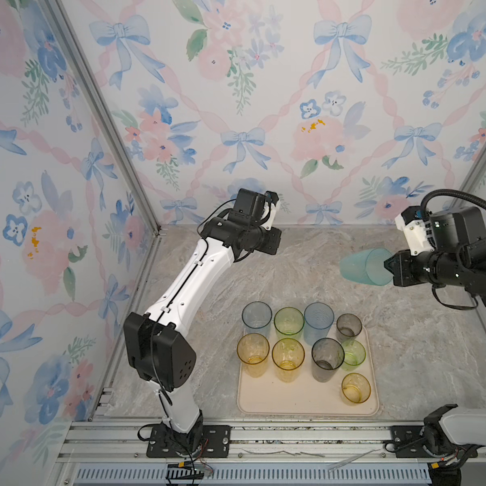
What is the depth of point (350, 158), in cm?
105.8
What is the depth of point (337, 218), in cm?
126.7
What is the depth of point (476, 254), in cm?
45.9
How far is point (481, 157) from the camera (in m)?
1.02
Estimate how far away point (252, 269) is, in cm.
111.3
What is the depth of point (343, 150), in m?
1.04
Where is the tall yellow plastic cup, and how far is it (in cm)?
(284, 354), 82.3 cm
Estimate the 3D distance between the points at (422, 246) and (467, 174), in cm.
72.2
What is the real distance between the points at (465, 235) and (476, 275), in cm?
6.5
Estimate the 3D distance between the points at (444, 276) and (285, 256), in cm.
70.2
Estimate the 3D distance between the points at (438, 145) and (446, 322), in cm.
58.9
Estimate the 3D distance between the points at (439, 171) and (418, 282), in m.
0.70
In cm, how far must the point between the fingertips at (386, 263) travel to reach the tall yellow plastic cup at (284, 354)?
36.9
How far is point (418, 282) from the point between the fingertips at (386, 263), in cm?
10.4
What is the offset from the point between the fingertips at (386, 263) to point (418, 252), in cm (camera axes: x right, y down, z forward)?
2.8, -2.3, -9.9
